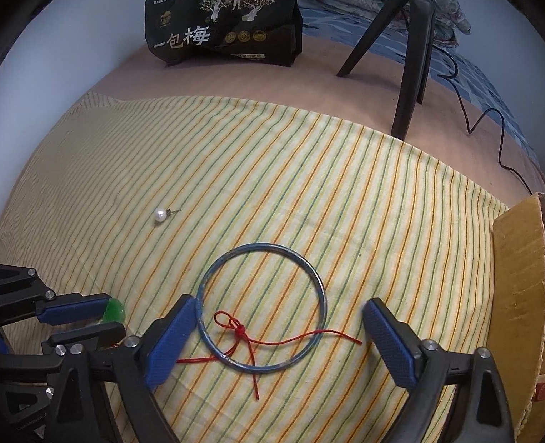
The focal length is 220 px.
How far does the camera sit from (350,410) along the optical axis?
0.080 metres

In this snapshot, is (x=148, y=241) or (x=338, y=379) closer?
(x=338, y=379)

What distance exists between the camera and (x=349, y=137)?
162mm

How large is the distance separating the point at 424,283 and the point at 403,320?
1.10 inches

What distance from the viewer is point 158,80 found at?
0.238 meters

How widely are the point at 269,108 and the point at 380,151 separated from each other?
102mm

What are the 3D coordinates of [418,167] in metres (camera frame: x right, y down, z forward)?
(0.120, -0.047, 0.149)

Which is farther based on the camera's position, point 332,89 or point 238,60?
point 238,60

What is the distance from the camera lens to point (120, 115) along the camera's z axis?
0.656 ft

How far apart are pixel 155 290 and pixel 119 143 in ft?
0.530

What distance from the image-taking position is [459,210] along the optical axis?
13.1cm

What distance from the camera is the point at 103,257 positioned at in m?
0.123

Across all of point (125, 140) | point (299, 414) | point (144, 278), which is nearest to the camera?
point (299, 414)

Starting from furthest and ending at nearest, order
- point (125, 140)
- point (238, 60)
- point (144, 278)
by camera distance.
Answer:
point (238, 60) → point (125, 140) → point (144, 278)

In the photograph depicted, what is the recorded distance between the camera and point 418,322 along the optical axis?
3.89 inches

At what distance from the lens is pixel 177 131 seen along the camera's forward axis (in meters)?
0.173

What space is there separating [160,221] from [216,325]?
76mm

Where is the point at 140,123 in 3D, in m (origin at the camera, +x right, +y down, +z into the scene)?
(-0.140, -0.106, 0.186)

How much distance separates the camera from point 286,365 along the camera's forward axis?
9.4 cm

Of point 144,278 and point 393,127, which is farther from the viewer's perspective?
point 393,127

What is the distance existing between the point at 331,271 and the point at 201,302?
7.4cm

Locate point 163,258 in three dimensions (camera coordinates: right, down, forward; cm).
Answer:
(-6.7, 2.2, 12.2)

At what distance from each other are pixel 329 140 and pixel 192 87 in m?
0.179
